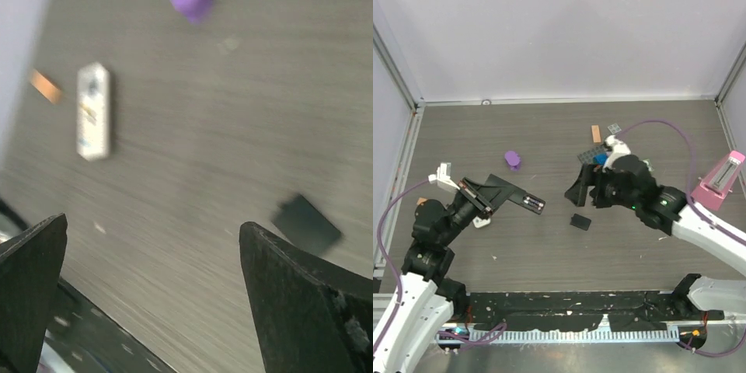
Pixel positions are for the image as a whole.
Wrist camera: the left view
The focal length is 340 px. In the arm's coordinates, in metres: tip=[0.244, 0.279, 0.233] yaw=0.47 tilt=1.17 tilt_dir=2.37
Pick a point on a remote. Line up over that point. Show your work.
Remote: pixel (93, 117)
Going straight down, the gripper lands at: (294, 238)
Gap right in the image ≈ -0.257 m
Gap up in the image ≈ 0.173 m
Image right, in the arm's axes = (cos(yaw), sin(yaw)) = (cos(0.47), sin(0.47)) = (0.892, 0.453)
Image up, in the arm's axes = (-sin(yaw), cos(yaw)) = (-0.453, 0.892)
Move = gap right * image right + gap up * image up = -0.257 * (0.892, 0.453) + 0.173 * (-0.453, 0.892) = (-0.308, 0.038) m
Target = tip + move = (0.244, 0.279) + (-0.308, 0.038) = (-0.064, 0.317) m
Distance to move = sqrt((-0.308)^2 + 0.038^2) = 0.310 m
Lined up already (within 0.02 m)? 0.310 >= 0.02, so no
